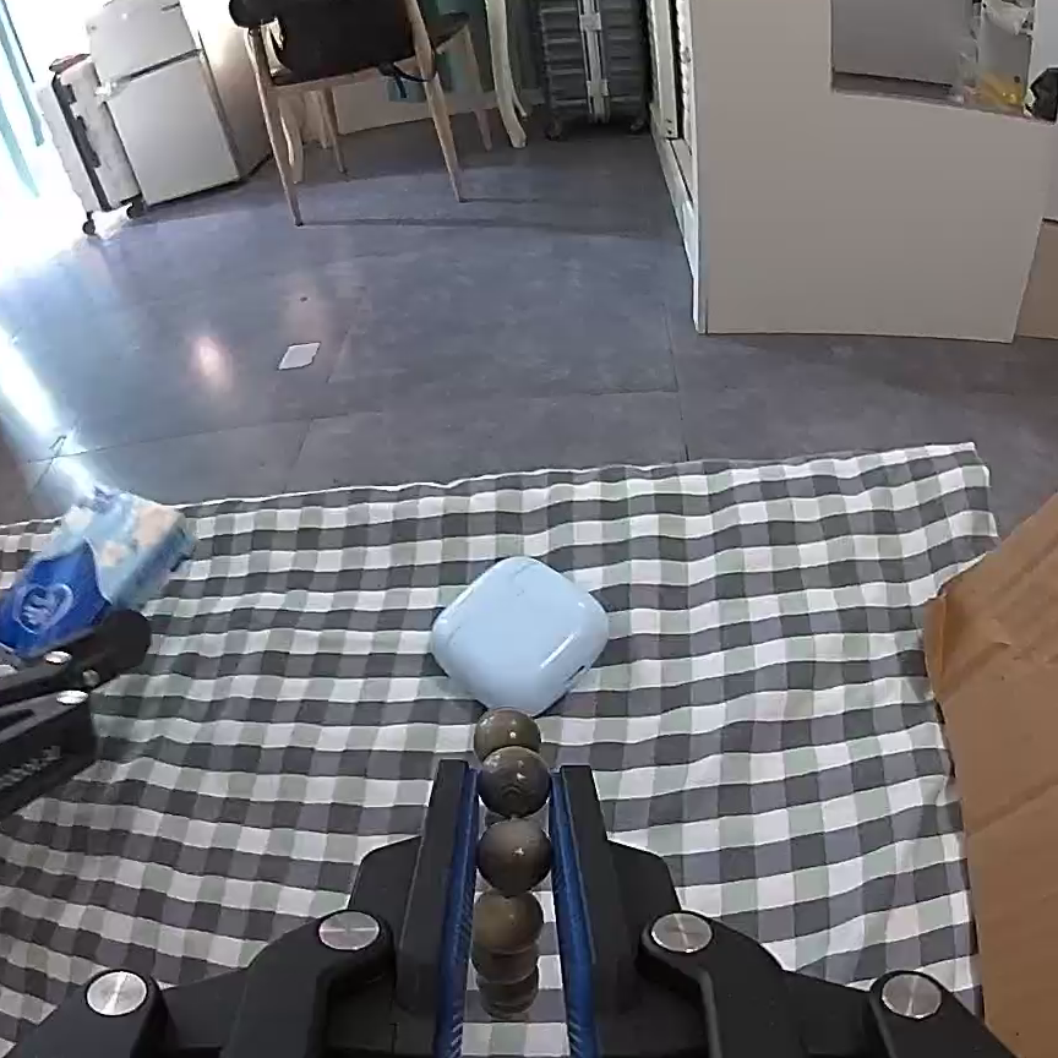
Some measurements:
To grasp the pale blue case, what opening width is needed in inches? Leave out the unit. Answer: 1.8
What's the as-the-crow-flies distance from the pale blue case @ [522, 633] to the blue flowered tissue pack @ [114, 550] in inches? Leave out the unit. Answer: 5.3
